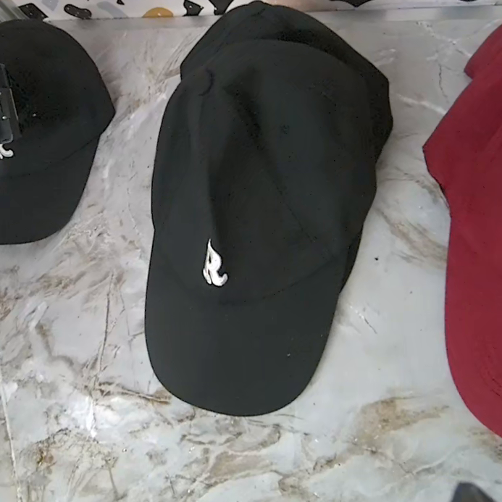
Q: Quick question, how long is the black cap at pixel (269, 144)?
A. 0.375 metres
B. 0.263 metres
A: B
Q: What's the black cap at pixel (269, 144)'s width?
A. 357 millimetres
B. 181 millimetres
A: B
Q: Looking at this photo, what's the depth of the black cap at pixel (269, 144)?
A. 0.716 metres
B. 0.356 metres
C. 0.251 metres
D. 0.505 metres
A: B
